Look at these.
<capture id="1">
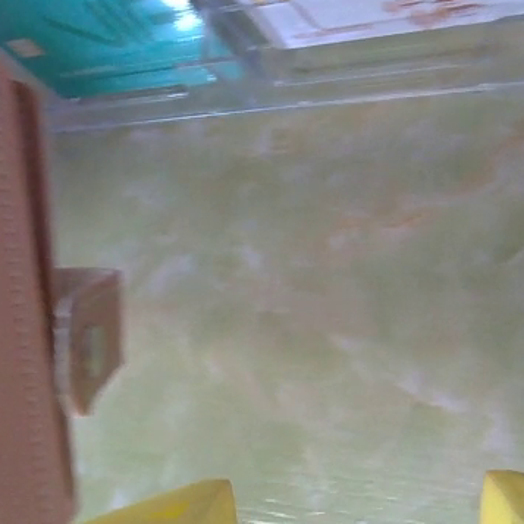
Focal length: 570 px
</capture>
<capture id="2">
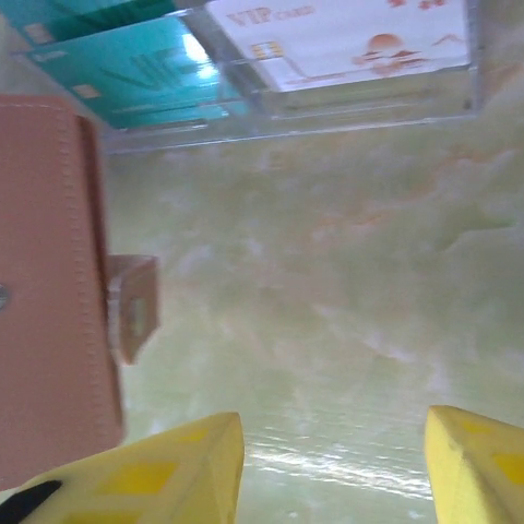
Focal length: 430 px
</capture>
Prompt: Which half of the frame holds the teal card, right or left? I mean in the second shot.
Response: left

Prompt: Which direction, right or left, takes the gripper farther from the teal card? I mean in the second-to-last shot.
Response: right

